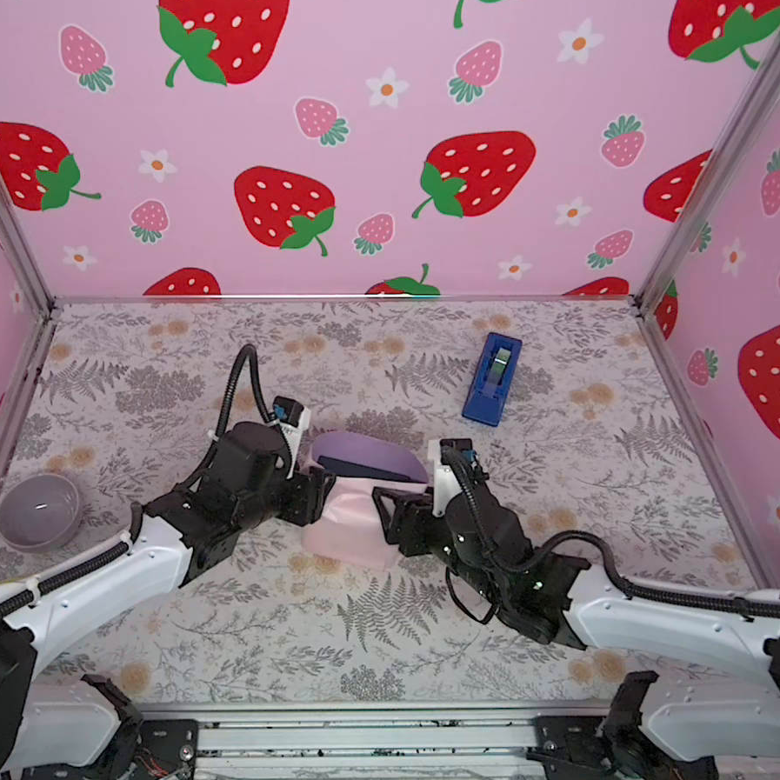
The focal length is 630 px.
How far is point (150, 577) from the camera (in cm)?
56.3
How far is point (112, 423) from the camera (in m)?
1.06
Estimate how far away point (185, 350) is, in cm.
116.6
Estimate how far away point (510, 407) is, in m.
1.09
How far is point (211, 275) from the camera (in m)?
1.24
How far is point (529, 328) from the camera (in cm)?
120.2
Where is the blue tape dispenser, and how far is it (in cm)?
(491, 381), 104.5 cm
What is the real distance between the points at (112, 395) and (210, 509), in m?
0.51
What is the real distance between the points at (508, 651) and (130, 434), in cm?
65.2
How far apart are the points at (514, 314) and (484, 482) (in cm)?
57.8
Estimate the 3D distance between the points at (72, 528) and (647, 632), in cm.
70.7
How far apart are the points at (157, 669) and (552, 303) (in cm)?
94.4
